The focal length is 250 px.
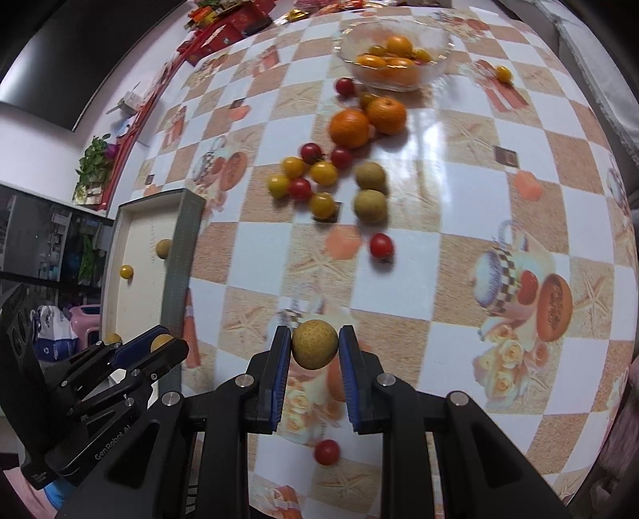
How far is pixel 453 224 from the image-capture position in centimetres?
16.4

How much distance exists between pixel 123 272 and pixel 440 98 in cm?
47.2

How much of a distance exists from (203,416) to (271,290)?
157 mm

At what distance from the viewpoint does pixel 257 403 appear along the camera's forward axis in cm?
6.8

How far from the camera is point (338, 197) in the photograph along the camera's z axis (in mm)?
205

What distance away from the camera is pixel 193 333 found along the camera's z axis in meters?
0.248

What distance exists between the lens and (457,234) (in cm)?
16.2

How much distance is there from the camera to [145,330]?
0.919 feet

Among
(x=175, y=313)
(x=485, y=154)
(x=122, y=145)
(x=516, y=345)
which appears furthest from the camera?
(x=122, y=145)

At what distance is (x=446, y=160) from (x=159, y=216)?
14.26 inches

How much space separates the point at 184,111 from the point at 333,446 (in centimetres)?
55.1

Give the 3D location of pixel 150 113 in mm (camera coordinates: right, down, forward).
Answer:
(-1119, -1086, 1137)

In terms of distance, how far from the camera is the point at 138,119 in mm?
1091

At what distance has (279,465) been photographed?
18.6 centimetres

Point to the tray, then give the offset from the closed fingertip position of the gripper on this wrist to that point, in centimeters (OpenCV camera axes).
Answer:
(138, 256), offset (-27.2, -6.2, 18.0)

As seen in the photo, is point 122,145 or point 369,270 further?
point 122,145

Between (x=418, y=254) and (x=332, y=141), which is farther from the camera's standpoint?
(x=332, y=141)

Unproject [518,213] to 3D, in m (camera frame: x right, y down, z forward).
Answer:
(0.165, -0.048, 0.142)
